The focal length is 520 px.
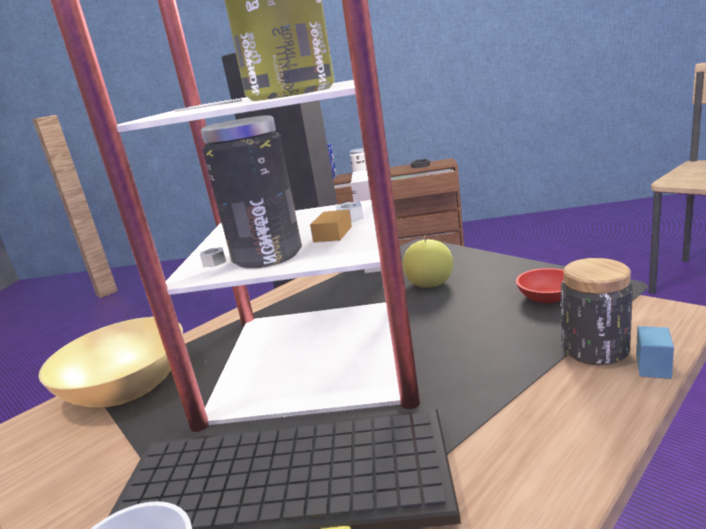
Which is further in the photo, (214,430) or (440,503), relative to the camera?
(214,430)

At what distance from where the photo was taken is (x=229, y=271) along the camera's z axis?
538 millimetres

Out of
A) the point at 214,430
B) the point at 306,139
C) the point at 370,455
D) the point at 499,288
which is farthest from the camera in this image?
the point at 306,139

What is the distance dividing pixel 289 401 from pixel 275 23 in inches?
15.23

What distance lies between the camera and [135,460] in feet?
1.769

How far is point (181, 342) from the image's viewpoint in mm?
533

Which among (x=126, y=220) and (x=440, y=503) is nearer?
(x=440, y=503)

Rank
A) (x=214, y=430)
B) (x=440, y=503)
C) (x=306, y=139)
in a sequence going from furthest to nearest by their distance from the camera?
(x=306, y=139), (x=214, y=430), (x=440, y=503)

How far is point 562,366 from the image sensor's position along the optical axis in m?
0.577

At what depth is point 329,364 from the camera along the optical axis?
0.642 meters

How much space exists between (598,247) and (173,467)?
2613 mm

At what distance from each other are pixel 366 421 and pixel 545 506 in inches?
6.91

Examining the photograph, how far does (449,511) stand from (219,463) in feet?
0.717

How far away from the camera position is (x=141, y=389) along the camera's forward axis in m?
0.615

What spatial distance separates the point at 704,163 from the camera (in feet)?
7.002

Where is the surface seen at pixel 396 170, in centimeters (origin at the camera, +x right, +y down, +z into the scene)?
(21.2, -45.6, 251.4)

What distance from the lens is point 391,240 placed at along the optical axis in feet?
1.569

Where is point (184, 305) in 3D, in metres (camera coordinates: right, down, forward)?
(-0.911, 0.221, 2.792)

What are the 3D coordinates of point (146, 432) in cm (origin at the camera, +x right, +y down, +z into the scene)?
(-23.0, 18.8, 57.9)

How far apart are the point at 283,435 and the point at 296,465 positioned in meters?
0.047

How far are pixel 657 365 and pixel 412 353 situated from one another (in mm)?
250

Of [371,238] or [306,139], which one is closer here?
[371,238]

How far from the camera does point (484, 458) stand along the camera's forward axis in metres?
0.467
